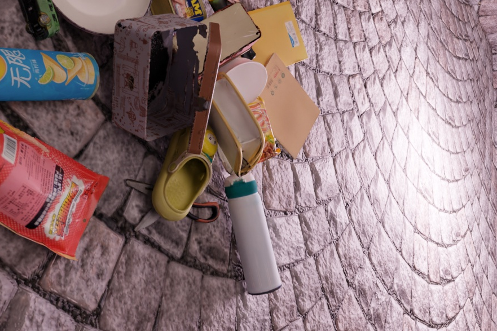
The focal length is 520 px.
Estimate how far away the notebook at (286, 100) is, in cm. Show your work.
Edge pixels: (274, 53), (295, 158)
Physical span parallel to the image plane ≈ 24.2 cm
Span in pixels = √((295 − 274)² + (158 − 53)²) = 107 px
Depth = focal length × physical span ÷ span in pixels = 520 × 24.2 ÷ 107 = 117.6 cm
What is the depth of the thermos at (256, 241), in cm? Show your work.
Edge pixels: (238, 177), (265, 293)
Physical span parallel to the image plane ≈ 22.7 cm
Span in pixels = √((265 − 238)² + (293 − 177)²) = 119 px
Depth = focal length × physical span ÷ span in pixels = 520 × 22.7 ÷ 119 = 99.2 cm
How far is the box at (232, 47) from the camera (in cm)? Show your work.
Edge pixels: (198, 73), (261, 31)
Physical span parallel to the image plane ≈ 13.5 cm
Span in pixels = √((261 − 198)² + (73 − 31)²) = 76 px
Depth = focal length × physical span ÷ span in pixels = 520 × 13.5 ÷ 76 = 92.4 cm
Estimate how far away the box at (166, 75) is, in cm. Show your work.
Edge pixels: (189, 19), (190, 152)
Physical span parallel to the image plane ≈ 20.4 cm
Span in pixels = √((190 − 189)² + (152 − 19)²) = 133 px
Depth = focal length × physical span ÷ span in pixels = 520 × 20.4 ÷ 133 = 79.8 cm
